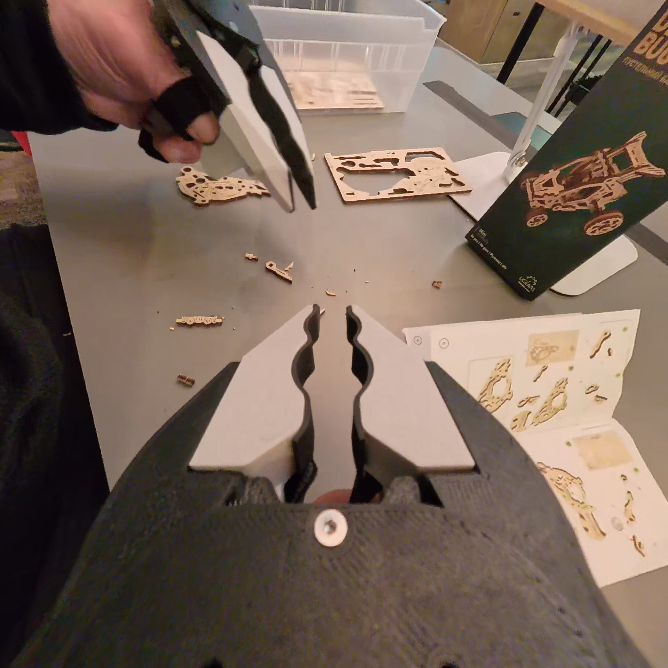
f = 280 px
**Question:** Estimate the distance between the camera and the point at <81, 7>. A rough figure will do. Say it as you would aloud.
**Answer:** Sixteen centimetres

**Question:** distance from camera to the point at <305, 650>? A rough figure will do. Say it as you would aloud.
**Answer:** Four centimetres

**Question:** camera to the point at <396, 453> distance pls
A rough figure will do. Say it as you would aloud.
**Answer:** Seven centimetres

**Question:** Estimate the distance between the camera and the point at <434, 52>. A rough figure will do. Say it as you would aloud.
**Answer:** Fifty-nine centimetres

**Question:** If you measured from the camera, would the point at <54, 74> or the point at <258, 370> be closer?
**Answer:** The point at <258, 370>

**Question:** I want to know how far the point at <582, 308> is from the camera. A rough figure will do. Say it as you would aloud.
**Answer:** Twenty-eight centimetres

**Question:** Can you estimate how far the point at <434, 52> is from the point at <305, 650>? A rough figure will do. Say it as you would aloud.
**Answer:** Eighty-seven centimetres

